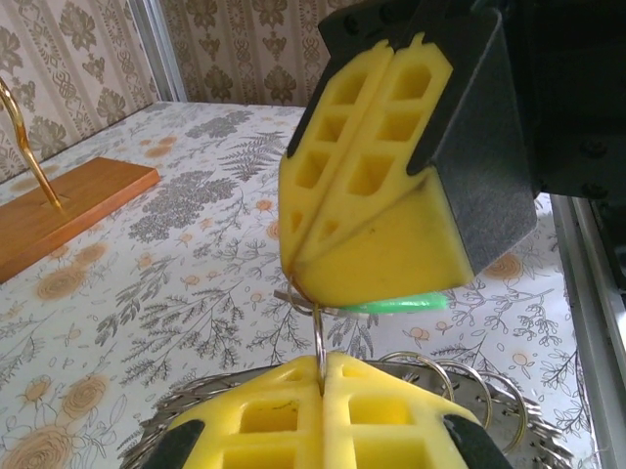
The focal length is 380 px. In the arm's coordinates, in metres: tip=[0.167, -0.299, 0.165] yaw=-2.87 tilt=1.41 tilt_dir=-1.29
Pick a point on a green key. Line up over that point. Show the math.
Green key: pixel (396, 306)
Where the gripper would land: below the image
Offset right in the image ≈ 0.019 m
Offset up in the image ≈ 0.010 m
Image right, in the arm's axes = (cos(yaw), sin(yaw)) = (cos(-2.87), sin(-2.87)) = (-0.963, -0.268)
Image up, in the arm's axes = (-sin(yaw), cos(yaw)) = (0.268, -0.963)
Move = offset right · image right + offset up · image up = 0.019 · (-0.963, -0.268) + 0.010 · (0.268, -0.963) = (-0.016, -0.015) m
Target = tip + move = (0.167, -0.299) + (-0.016, -0.015) = (0.151, -0.314) m
Length of the move = √((-0.016)² + (-0.015)²) = 0.022 m
Lined up before moving (within 0.02 m)? 0.022 ≥ 0.02, so no
